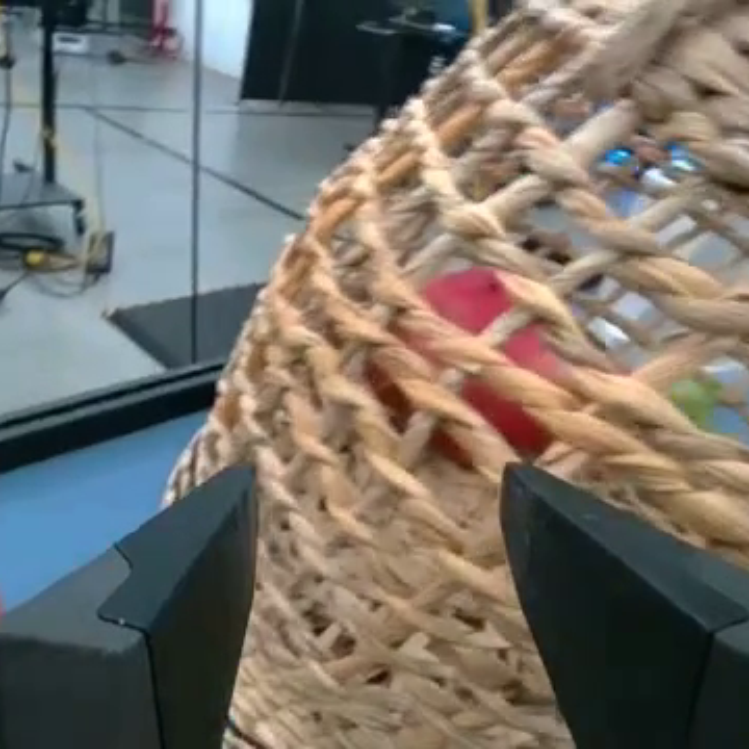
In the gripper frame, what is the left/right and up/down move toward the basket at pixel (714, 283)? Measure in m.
It's 0.055m to the right and 0.033m up.
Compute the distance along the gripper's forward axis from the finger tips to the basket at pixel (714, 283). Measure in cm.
The basket at pixel (714, 283): 1.1cm.
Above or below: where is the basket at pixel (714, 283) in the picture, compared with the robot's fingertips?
The basket at pixel (714, 283) appears above the robot's fingertips in the picture.
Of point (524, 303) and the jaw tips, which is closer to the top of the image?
Point (524, 303) is nearer the top of the image than the jaw tips.
